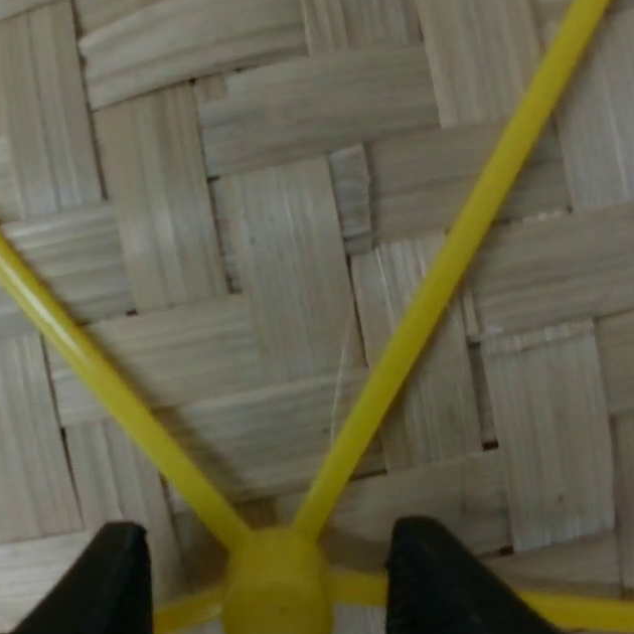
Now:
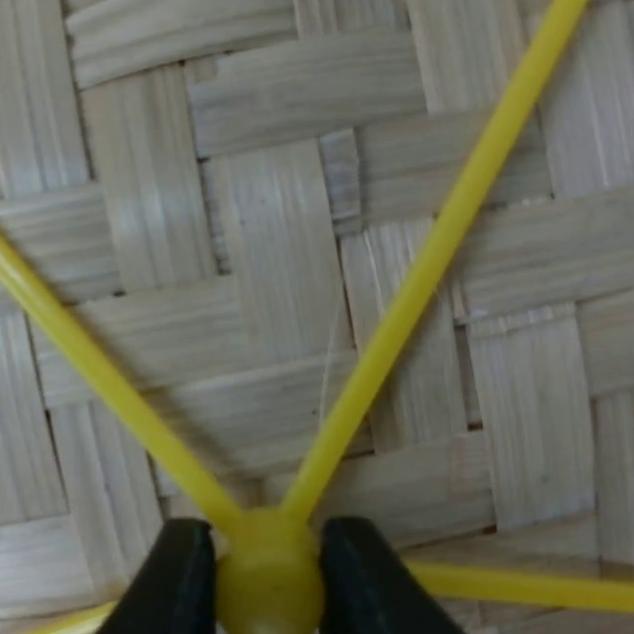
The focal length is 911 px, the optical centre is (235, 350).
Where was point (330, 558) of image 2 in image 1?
on the gripper
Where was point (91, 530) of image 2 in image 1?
out of view
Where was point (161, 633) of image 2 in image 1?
on the gripper
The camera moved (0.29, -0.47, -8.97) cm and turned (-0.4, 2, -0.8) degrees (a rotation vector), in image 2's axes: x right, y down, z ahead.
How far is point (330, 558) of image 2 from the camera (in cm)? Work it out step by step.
In image 1: it moves with the camera, so can't triangulate
Depth by eye ≈ 10.6 cm
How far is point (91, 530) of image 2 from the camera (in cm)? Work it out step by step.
In image 1: out of view, so can't triangulate
Depth by eye ≈ 13.1 cm
